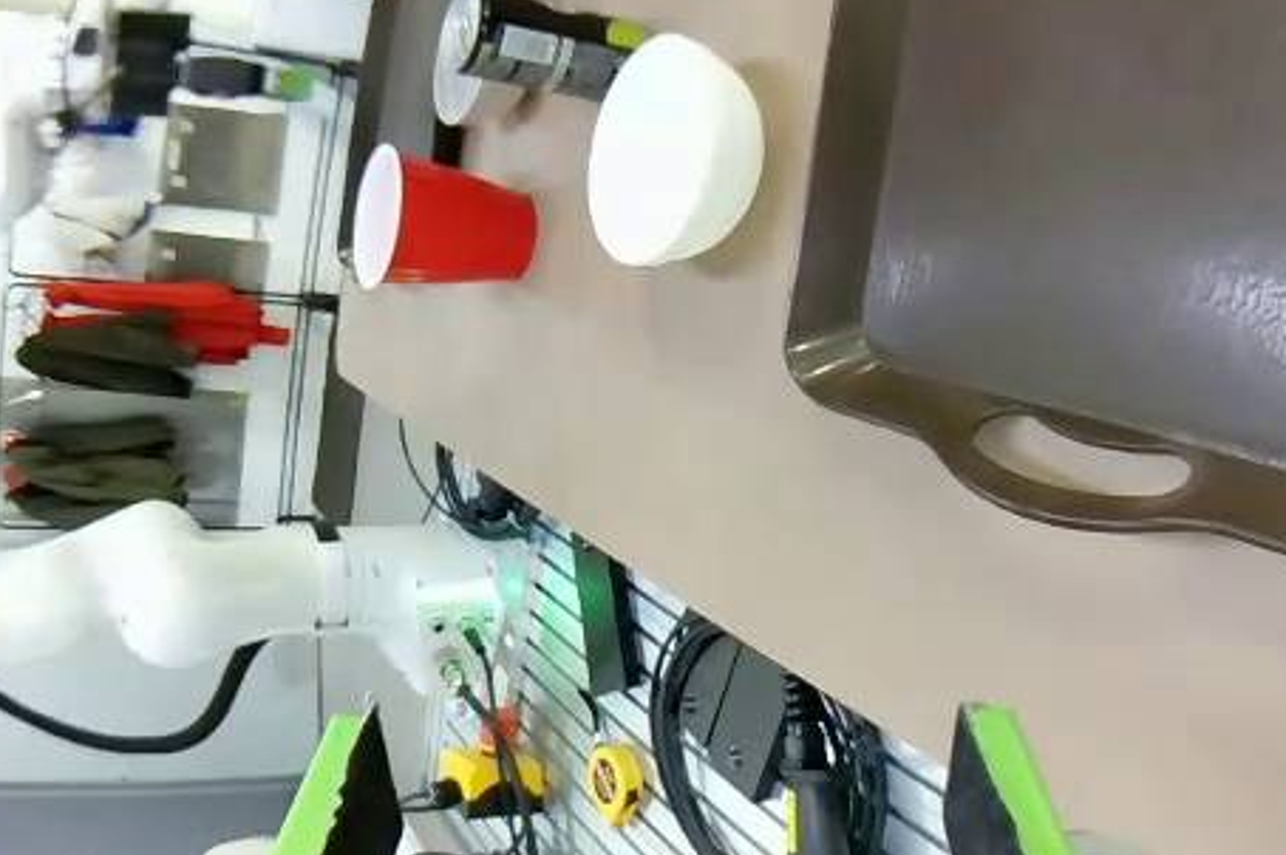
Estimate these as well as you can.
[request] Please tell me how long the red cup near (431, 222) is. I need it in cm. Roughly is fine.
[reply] 13
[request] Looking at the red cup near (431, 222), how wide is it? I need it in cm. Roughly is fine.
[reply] 8
